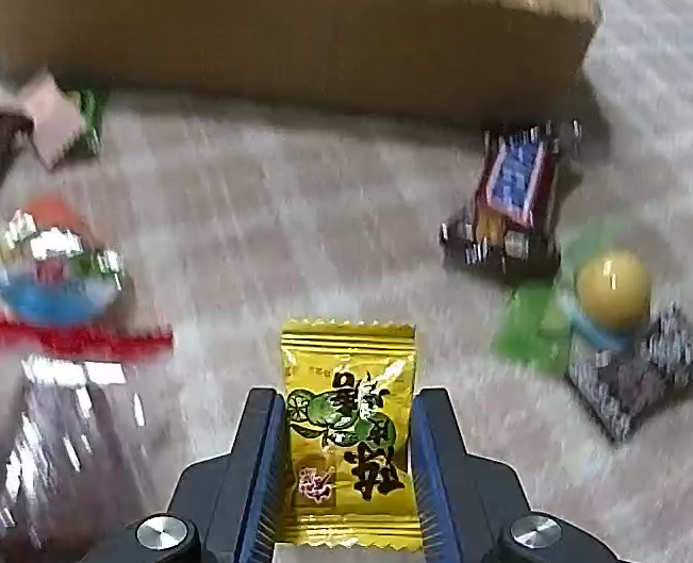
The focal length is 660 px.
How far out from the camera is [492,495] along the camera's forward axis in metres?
0.091

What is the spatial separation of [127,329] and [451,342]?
9.7 cm

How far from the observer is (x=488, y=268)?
0.219 m

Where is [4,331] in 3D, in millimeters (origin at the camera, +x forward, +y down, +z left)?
(149, 14, 86)

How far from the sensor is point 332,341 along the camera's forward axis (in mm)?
132

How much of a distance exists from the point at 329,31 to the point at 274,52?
0.024 metres

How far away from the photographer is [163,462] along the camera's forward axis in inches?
6.30

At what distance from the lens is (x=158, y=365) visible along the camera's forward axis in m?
0.179

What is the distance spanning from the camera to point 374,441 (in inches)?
4.80

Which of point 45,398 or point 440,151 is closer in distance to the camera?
point 45,398

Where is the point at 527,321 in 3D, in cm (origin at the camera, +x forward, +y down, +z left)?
(20.3, 1.3, -5.7)

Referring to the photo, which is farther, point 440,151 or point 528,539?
point 440,151

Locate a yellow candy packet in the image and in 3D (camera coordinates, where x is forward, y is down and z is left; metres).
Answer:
(351, 437), at (0.122, 0.030, -0.001)

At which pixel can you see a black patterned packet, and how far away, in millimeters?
(644,374), 189 millimeters

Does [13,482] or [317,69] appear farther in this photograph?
[317,69]

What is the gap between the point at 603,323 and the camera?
0.202 meters

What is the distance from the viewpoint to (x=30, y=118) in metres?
0.220

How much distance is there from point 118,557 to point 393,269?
15.3cm

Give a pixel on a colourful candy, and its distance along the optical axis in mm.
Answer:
(53, 267), 172 mm

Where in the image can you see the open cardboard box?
[287, 33]

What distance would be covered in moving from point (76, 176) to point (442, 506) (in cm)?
18.5
